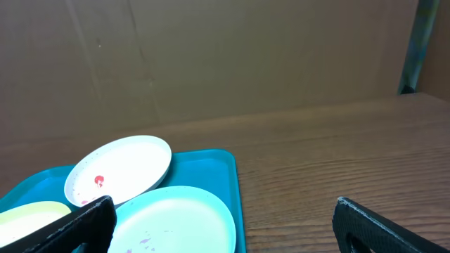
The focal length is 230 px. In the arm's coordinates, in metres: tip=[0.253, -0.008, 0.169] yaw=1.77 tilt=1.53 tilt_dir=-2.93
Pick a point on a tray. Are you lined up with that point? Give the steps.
Tray: at (202, 169)
Going straight down, the gripper lands: below the picture
Gap right in the picture ≈ -0.064 m
Gap up in the picture ≈ 0.272 m
Picture right, in the arm's axes = (cos(yaw), sin(yaw)) = (cos(1.77), sin(1.77)) = (-0.198, 0.980)
Picture up, in the arm's axes = (-sin(yaw), cos(yaw)) = (-0.980, -0.198)
Move = gap right × picture right + gap up × picture up = -0.064 × (-0.198, 0.980) + 0.272 × (-0.980, -0.198) = (-0.254, -0.117) m
Goal = tip + move = (0.253, -0.008) + (-0.254, -0.117) = (-0.001, -0.125) m
Distance to move = √((-0.254)² + (-0.117)²) = 0.280 m
Lined up (within 0.02 m)? 0.280 ≥ 0.02, so no
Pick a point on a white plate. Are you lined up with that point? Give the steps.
White plate: at (122, 171)
Going straight down, the gripper lands: below the picture
Gap right in the picture ≈ -0.218 m
Gap up in the picture ≈ 0.277 m
Picture right, in the arm's axes = (cos(yaw), sin(yaw)) = (cos(1.77), sin(1.77)) = (-0.198, 0.980)
Picture up, in the arm's axes = (-sin(yaw), cos(yaw)) = (-0.980, -0.198)
Move = gap right × picture right + gap up × picture up = -0.218 × (-0.198, 0.980) + 0.277 × (-0.980, -0.198) = (-0.228, -0.268) m
Goal = tip + move = (0.253, -0.008) + (-0.228, -0.268) = (0.025, -0.276) m
Distance to move = √((-0.228)² + (-0.268)²) = 0.352 m
Lined up (within 0.02 m)? 0.352 ≥ 0.02, so no
